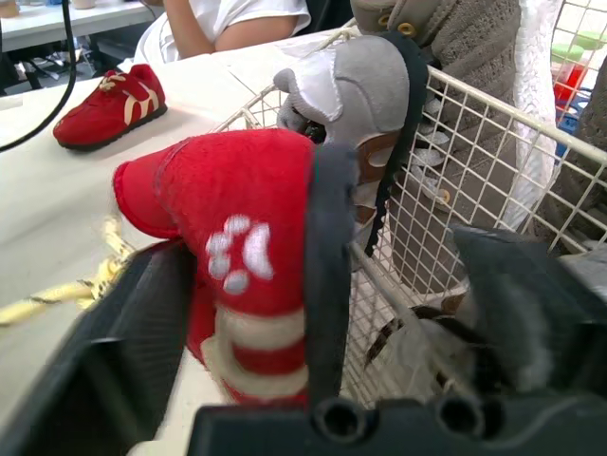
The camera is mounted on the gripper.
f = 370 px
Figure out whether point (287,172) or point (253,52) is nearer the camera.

point (287,172)

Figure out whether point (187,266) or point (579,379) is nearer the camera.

point (579,379)

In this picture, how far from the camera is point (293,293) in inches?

3.3

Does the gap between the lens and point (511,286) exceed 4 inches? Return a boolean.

False

